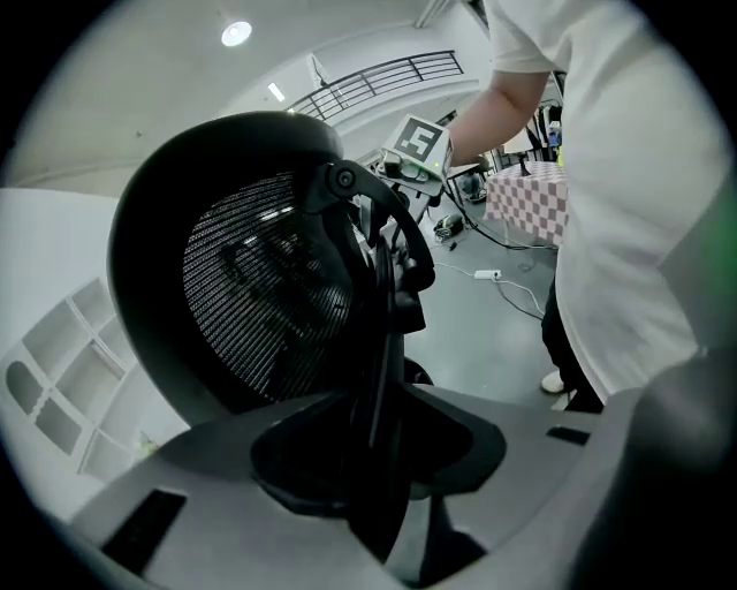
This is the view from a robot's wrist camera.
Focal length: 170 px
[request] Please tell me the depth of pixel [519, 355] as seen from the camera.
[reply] 81.0 centimetres
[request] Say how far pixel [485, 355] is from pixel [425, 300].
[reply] 74.8 centimetres
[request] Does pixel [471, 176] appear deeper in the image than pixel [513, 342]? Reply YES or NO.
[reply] YES
